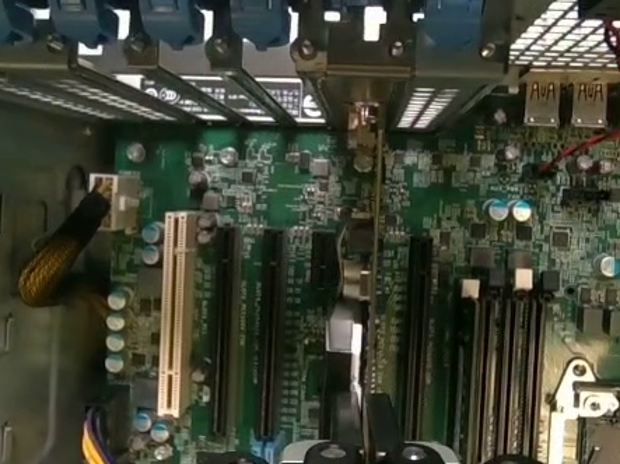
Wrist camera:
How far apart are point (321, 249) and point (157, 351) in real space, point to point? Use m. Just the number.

0.087

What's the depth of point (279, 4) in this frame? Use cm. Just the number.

11.3

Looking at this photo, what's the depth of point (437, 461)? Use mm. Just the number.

107

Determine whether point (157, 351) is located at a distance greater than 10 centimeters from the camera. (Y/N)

Y

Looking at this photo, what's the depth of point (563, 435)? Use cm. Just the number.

23.1

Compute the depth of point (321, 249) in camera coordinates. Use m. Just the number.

0.232

